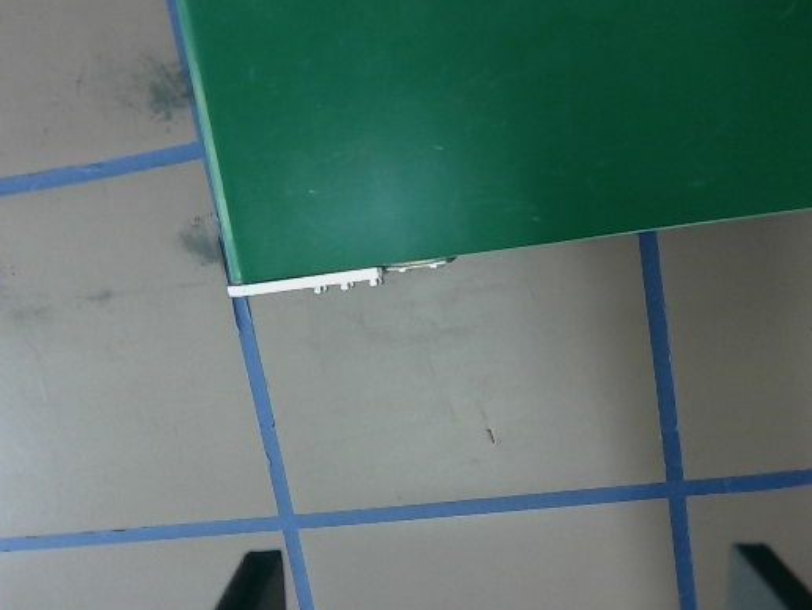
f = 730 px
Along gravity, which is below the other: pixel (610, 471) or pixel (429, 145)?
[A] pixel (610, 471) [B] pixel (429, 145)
[A] pixel (610, 471)
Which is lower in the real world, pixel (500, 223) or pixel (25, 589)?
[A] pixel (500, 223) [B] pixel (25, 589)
[B] pixel (25, 589)
